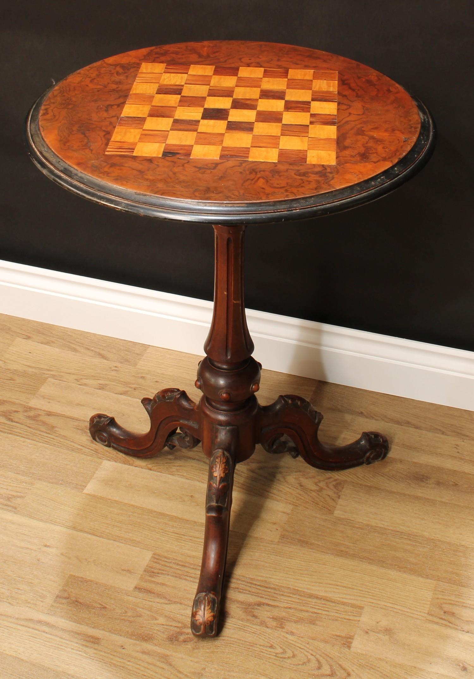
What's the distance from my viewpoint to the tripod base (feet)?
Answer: 5.3 ft
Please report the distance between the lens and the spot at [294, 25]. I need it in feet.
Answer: 5.5 ft
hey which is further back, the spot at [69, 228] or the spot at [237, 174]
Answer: The spot at [69, 228]
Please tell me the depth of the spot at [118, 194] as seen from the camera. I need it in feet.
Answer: 4.2 ft
